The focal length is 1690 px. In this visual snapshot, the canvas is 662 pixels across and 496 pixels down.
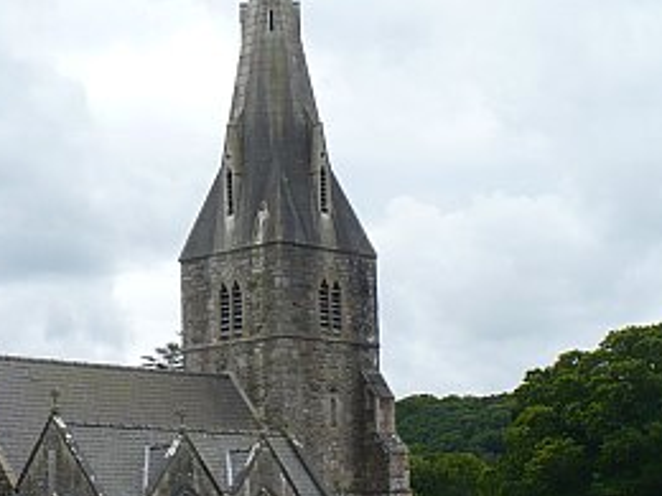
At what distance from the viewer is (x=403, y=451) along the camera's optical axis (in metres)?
50.5

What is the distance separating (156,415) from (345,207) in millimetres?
10288

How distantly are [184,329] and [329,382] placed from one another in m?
5.14

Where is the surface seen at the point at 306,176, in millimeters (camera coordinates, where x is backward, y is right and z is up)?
(-51486, -744, 2137)

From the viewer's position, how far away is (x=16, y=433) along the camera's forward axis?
42.2m

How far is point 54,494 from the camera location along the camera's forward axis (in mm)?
40180

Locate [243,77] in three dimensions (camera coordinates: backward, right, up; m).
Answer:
(-52.49, -2.71, 5.22)

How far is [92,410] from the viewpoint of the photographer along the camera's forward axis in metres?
44.8

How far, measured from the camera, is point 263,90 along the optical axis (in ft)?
170

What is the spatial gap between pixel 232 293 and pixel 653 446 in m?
20.8

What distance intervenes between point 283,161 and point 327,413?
302 inches

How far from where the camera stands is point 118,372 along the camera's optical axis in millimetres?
47239

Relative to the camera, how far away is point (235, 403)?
1947 inches

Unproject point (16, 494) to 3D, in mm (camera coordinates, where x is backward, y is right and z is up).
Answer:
(-40246, -7591, -5959)

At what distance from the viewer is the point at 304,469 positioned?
47.7m

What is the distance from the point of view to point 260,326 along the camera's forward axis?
164 feet
